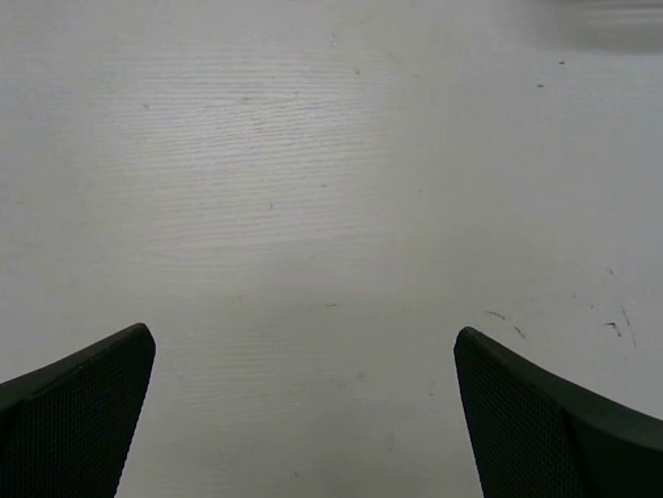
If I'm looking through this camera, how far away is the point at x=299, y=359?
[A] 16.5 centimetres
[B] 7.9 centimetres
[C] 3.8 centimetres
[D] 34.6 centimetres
D

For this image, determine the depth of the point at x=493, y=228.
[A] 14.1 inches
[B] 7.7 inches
A

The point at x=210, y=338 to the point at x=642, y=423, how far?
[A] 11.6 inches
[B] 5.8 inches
A

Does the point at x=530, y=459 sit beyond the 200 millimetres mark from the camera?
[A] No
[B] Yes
A

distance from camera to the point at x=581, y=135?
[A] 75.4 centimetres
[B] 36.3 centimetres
B

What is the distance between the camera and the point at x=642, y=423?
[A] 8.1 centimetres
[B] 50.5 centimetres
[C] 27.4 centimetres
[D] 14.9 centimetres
A

